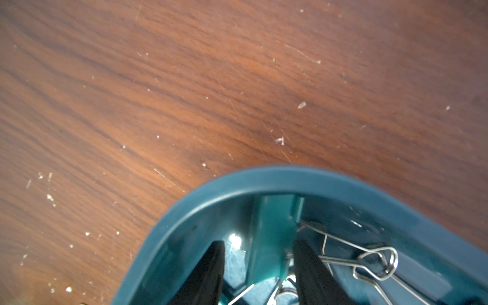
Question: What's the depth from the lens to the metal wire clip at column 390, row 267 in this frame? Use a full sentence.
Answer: The scene depth at the metal wire clip at column 390, row 267 is 9.9 cm.

